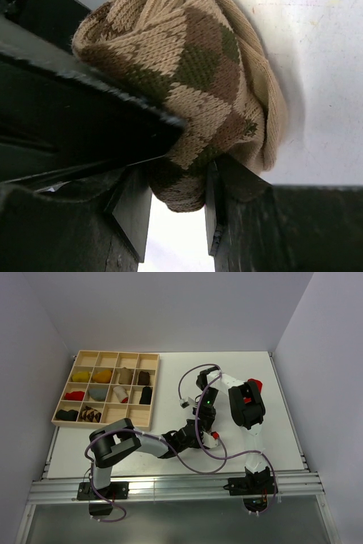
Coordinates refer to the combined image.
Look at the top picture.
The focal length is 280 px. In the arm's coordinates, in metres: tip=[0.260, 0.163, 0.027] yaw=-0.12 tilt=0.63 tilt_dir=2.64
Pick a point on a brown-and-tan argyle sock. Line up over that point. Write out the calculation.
Brown-and-tan argyle sock: pixel (190, 72)
Spot straight below the gripper: (197, 116)
Error right in the picture ≈ 0.023 m (measured parallel to the ground, though from here the point appears left of the landing spot)
Error up in the picture ≈ 0.058 m
Picture right, in the arm's axes = (cos(yaw), sin(yaw)) = (cos(-0.12), sin(-0.12)) = (0.993, -0.120)
Picture up, in the arm's axes = (-sin(yaw), cos(yaw)) = (0.120, 0.993)
Move = error right * picture right + error up * picture up = 0.023 * (0.993, -0.120) + 0.058 * (0.120, 0.993) = (0.030, 0.055) m
Target = tip + move = (0.260, 0.163) + (0.030, 0.055) = (0.290, 0.218) m
Length of the move = sqrt(0.030^2 + 0.055^2) = 0.063 m
Lined up already (within 0.02 m)? 0.063 >= 0.02, so no
